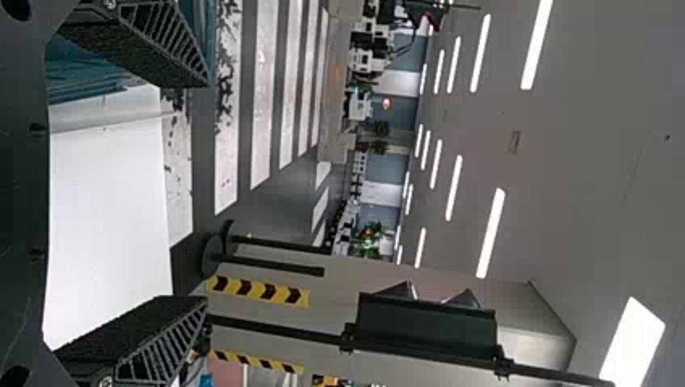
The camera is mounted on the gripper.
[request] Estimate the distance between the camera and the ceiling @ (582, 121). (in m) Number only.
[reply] 2.69
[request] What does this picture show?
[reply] A sideways view of a large indoor room with strip lights on the ceiling, a striped floor, black-and-yellow hazard markings, and black ribbed gripper fingers near a white surface.
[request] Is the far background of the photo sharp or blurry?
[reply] Somewhat blurry
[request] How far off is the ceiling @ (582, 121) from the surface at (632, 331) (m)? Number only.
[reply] 1.55
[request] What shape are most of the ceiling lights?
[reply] Long, thin strips
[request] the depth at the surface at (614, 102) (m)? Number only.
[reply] 2.34
